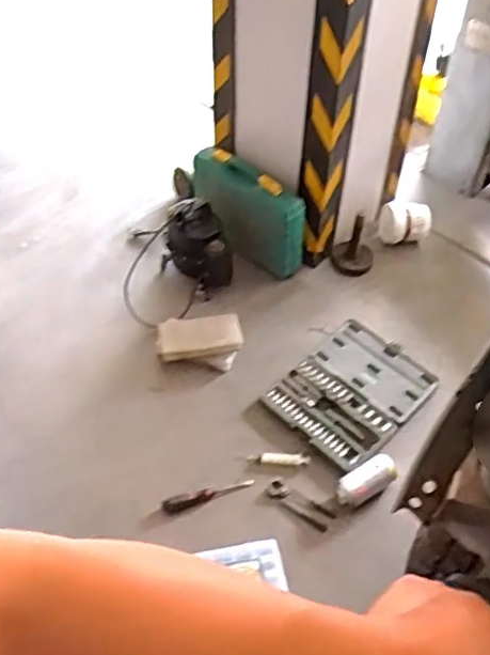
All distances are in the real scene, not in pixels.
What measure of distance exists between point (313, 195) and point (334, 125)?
24.6 cm

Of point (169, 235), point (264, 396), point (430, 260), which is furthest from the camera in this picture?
point (430, 260)

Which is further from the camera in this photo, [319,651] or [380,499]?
[380,499]

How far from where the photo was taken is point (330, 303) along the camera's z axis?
2016 millimetres

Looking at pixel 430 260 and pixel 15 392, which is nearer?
pixel 15 392

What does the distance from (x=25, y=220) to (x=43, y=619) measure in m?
2.11

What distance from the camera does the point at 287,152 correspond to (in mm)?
1844

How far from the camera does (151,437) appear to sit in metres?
1.72

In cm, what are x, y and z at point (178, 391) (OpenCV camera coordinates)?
(-17.7, 16.9, 178.3)

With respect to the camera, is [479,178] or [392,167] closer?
[392,167]

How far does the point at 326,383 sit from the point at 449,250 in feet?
2.28

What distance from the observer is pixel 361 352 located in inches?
72.65

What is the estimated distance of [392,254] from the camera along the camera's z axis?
2.20 metres

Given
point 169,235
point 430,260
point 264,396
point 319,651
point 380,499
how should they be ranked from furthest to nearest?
point 430,260, point 169,235, point 264,396, point 380,499, point 319,651

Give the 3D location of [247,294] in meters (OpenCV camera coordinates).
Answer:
(0.006, -0.101, 2.001)

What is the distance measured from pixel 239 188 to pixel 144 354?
21.42 inches

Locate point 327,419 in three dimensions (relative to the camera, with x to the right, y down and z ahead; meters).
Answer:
(0.208, 0.231, 1.727)

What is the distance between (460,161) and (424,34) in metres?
0.67

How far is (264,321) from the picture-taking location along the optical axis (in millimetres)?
1941

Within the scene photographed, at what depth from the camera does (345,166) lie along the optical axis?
1.83 m

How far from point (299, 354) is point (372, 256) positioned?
495 millimetres

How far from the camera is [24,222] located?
2251mm

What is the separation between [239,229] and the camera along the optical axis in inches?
74.27
